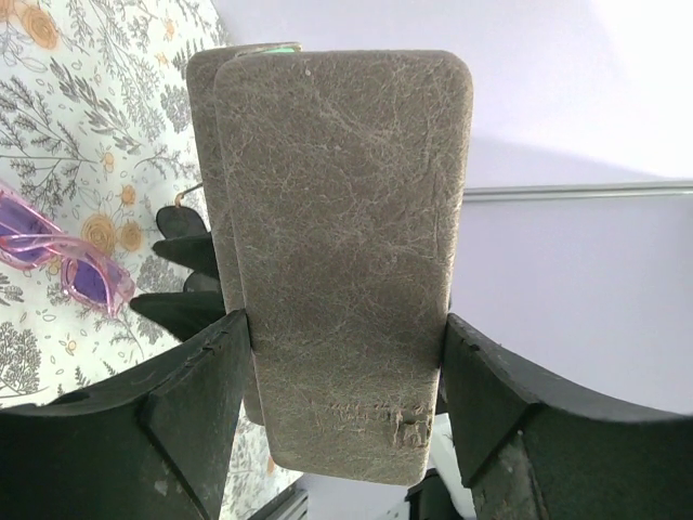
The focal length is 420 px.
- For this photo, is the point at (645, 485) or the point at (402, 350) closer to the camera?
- That would be the point at (645, 485).
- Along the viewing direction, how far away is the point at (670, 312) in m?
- About 0.808 meters.
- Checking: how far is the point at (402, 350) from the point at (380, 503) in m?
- About 0.982 meters apart.
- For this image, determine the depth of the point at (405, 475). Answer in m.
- Looks like 0.164 meters.
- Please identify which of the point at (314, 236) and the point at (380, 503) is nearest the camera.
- The point at (314, 236), I think.
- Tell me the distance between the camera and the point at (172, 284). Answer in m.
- Close to 0.468 meters.
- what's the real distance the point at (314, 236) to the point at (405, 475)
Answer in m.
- About 0.105 meters, straight-line.
